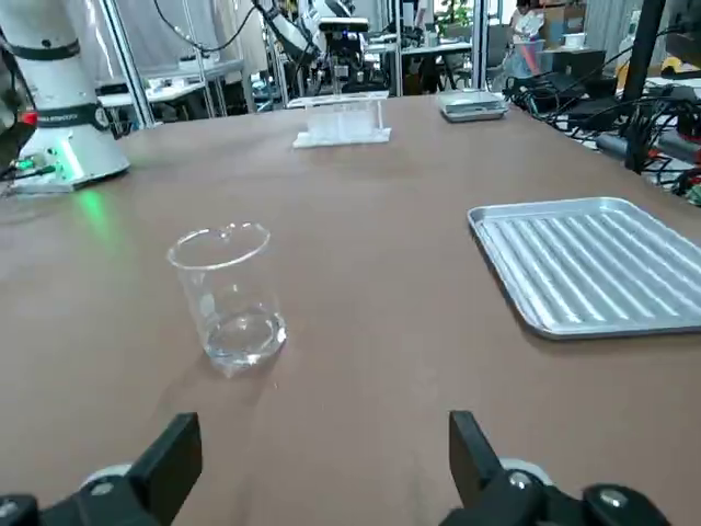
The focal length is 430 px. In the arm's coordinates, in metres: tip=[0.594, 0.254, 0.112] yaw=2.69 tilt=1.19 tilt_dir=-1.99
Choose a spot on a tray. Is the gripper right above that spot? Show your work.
Tray: pixel (587, 267)
Where the gripper would land: below the image
Error right in the image ≈ 0.233 m
Error up in the image ≈ 0.252 m
Image right, in the arm's axes = (cos(yaw), sin(yaw)) = (cos(2.69), sin(2.69)) = (-0.900, 0.436)
Image up, in the arm's axes = (-sin(yaw), cos(yaw)) = (-0.436, -0.900)
Move = error right · image right + error up · image up = 0.233 · (-0.900, 0.436) + 0.252 · (-0.436, -0.900) = (-0.320, -0.125) m
Goal = tip + move = (0.594, 0.254) + (-0.320, -0.125) = (0.274, 0.129) m
Length of the move = √((-0.320)² + (-0.125)²) = 0.344 m
Lined up (within 0.02 m)? 0.344 ≥ 0.02, so no
